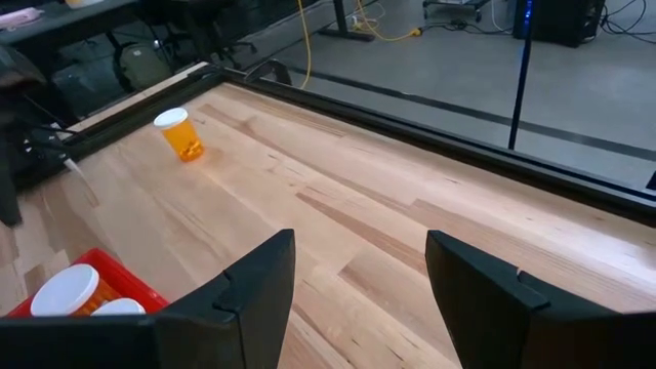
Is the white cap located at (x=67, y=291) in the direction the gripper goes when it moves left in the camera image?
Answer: yes
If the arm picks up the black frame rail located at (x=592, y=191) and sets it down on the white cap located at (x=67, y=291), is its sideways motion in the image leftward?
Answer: yes
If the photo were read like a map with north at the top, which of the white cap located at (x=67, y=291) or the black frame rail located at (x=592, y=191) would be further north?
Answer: the black frame rail
